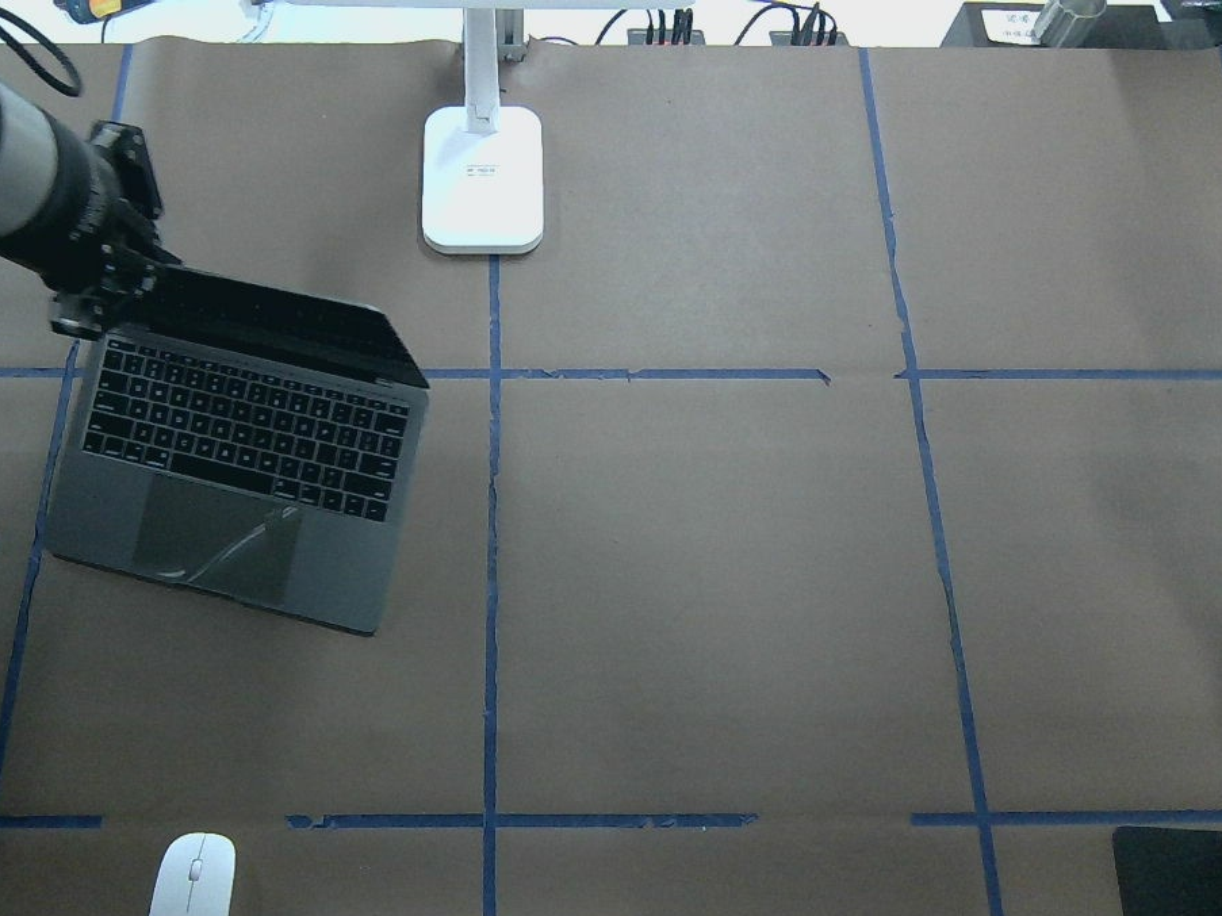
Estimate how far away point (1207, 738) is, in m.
0.787
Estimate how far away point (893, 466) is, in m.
0.865
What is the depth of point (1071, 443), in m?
0.878
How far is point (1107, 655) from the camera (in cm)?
80.8
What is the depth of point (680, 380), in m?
0.895
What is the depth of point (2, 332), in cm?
90.8
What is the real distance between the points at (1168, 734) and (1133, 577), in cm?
13.3
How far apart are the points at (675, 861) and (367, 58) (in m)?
0.860
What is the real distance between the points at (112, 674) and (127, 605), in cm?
6.0
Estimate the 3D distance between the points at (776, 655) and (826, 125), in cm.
57.6
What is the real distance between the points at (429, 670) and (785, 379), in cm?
42.8
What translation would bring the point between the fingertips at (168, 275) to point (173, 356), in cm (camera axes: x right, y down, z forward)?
-6.5, 2.9, 18.9
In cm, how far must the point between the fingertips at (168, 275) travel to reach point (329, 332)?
20.2
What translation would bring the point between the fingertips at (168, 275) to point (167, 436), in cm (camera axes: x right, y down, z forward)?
-7.0, 9.8, 18.7
